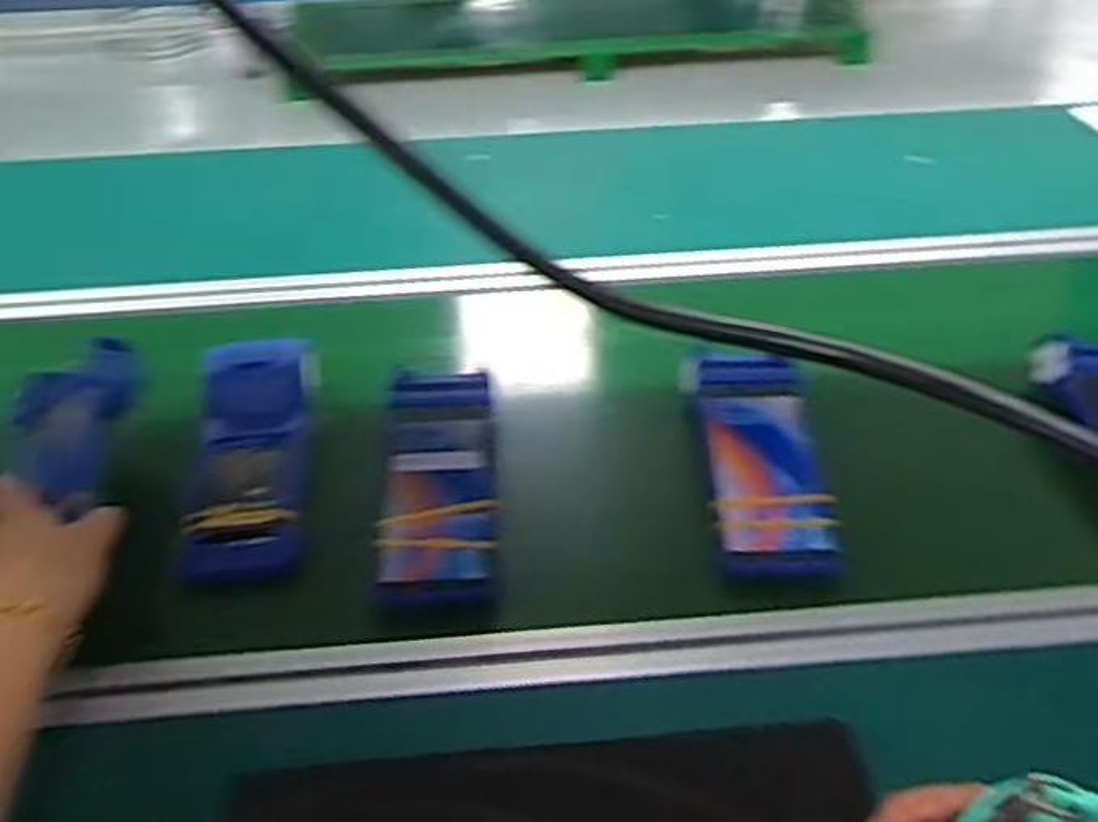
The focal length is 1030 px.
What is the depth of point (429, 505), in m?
0.714
